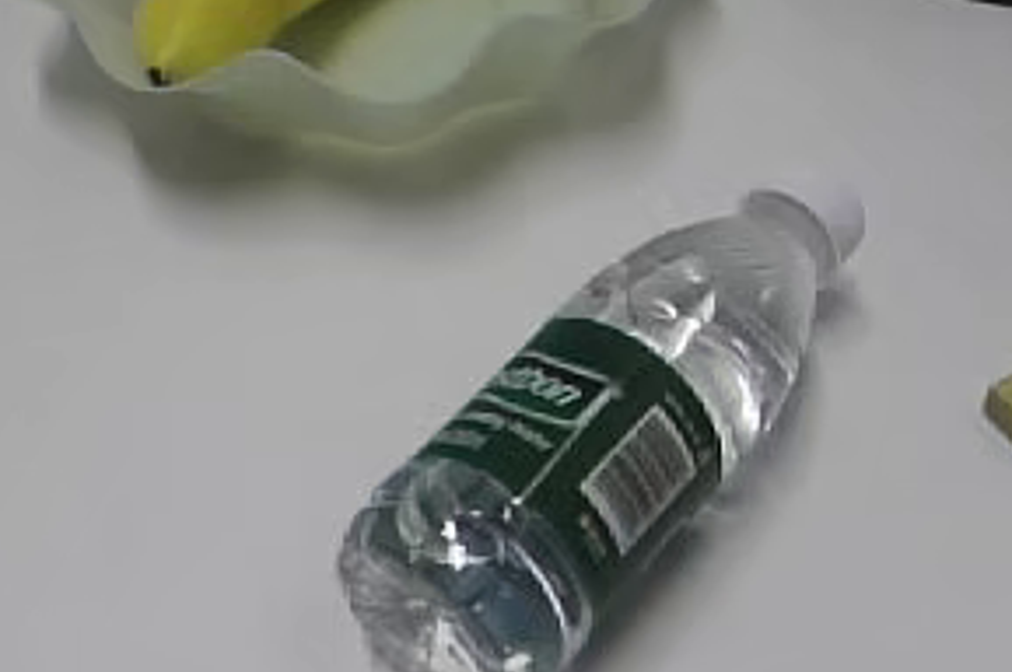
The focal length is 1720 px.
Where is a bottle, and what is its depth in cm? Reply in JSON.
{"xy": [590, 456], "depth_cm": 38.0}
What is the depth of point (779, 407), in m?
0.429
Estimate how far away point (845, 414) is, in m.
0.459
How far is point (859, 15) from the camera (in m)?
0.569
